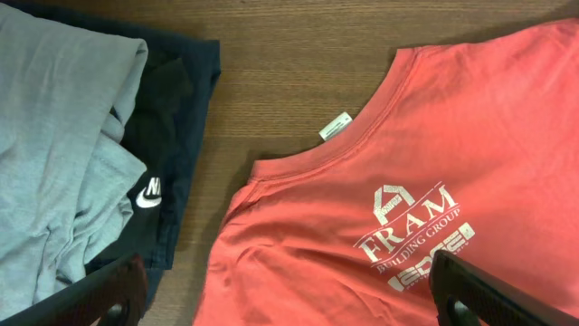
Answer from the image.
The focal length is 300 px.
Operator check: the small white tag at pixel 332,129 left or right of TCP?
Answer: right
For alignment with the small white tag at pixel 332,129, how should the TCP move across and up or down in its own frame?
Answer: right 0.041 m; down 0.024 m
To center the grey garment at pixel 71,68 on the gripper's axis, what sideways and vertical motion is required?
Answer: left 0.146 m; up 0.044 m
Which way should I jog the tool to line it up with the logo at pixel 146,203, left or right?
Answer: left
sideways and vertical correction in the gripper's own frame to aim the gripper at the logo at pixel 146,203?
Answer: left 0.115 m; down 0.060 m
